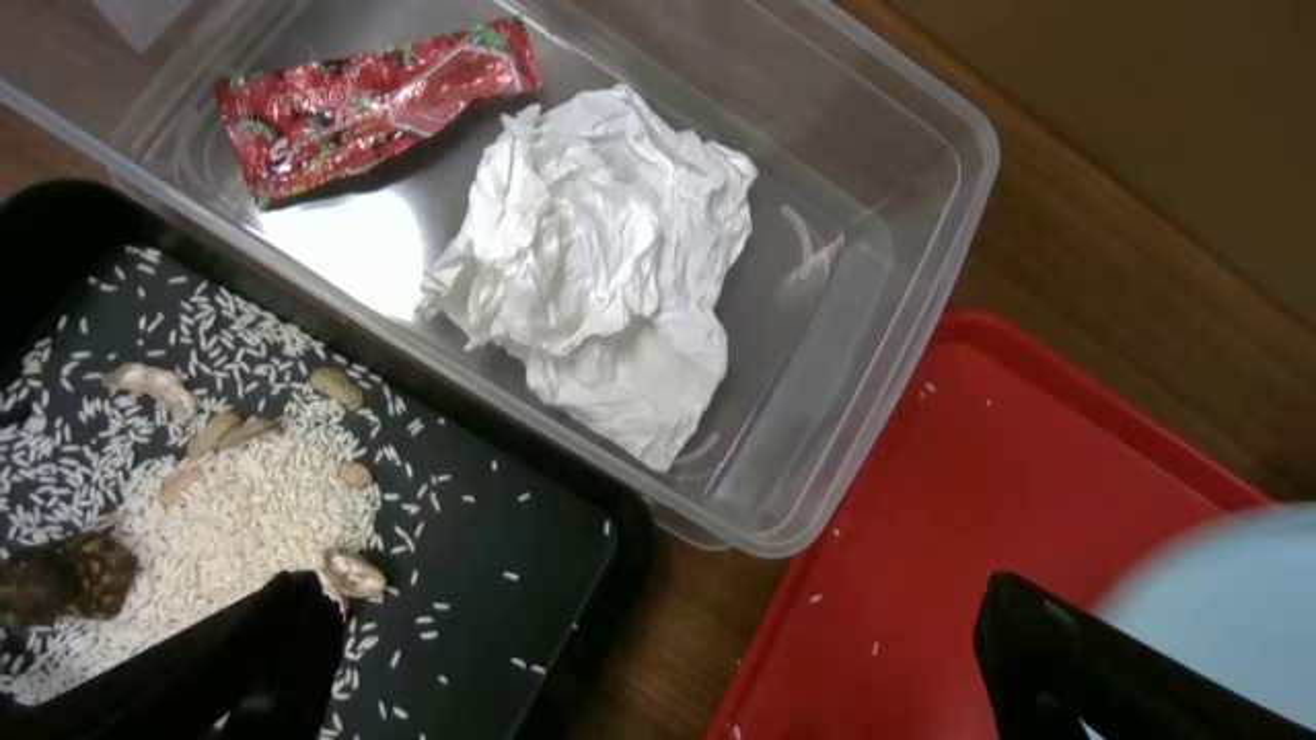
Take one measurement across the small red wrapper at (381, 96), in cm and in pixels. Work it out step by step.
Actual size ≈ 13.4 cm
Edges: (234, 146), (531, 47)
Size in the image = √((531 - 234)² + (146 - 47)²) = 313 px
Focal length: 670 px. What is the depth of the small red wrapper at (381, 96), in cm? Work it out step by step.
Distance from the camera = focal length × actual size / size in the image = 670 × 13.4 / 313 = 28.7 cm
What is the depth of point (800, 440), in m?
0.31
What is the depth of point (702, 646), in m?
0.30
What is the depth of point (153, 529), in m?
0.26
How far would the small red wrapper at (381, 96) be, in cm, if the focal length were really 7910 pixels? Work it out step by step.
Distance from the camera = focal length × actual size / size in the image = 7910 × 13.4 / 313 = 338.6 cm
